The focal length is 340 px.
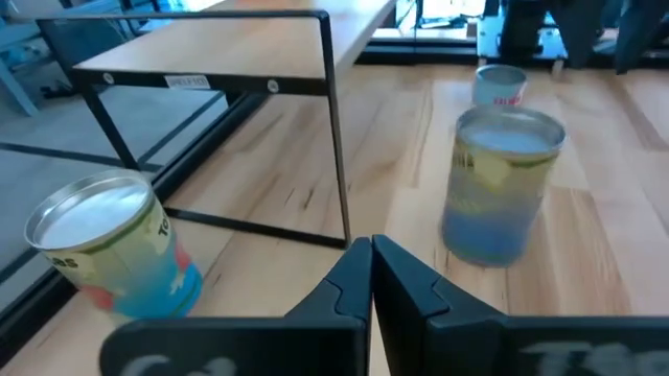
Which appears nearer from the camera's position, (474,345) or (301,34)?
(474,345)

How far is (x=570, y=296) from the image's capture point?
0.234m

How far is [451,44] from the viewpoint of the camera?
0.571 metres

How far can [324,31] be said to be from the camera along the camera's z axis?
0.173 metres

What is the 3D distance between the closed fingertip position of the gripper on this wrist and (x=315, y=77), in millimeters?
117

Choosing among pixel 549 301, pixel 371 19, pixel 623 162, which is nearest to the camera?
pixel 549 301

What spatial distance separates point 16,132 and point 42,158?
58.8cm

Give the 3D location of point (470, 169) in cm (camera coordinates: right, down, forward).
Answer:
(8.5, -1.4, 21.6)

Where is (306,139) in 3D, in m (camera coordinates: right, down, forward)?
(-0.038, -0.064, 0.414)

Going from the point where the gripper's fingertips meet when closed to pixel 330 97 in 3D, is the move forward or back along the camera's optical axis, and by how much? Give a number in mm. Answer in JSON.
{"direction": "forward", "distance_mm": 86}

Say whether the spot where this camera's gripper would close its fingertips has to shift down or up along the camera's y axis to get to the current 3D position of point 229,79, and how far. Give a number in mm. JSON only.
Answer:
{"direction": "up", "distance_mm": 87}

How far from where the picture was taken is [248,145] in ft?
1.359

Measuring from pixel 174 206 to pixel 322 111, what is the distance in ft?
0.753

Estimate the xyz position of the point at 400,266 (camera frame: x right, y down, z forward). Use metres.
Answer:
(0.015, 0.018, 0.081)

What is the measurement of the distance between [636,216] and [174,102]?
9.060 feet

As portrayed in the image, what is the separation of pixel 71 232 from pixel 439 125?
37.0 cm

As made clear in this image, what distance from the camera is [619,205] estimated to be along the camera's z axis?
29.2 cm

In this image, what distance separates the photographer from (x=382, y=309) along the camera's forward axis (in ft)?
0.292

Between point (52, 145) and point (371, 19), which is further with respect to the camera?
point (52, 145)

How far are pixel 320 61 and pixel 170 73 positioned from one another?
3.88 inches

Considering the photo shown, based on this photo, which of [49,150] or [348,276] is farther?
[49,150]

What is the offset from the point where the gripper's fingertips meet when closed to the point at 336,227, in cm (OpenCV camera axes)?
(-1.2, 1.2, 19.2)

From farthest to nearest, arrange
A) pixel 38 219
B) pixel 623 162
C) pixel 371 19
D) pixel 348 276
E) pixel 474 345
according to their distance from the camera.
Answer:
1. pixel 623 162
2. pixel 371 19
3. pixel 38 219
4. pixel 348 276
5. pixel 474 345

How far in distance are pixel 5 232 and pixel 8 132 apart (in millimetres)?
1272

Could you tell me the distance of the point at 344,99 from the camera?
0.487 meters

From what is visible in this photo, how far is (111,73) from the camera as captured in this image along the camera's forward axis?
0.232m

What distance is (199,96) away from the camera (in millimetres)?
2556
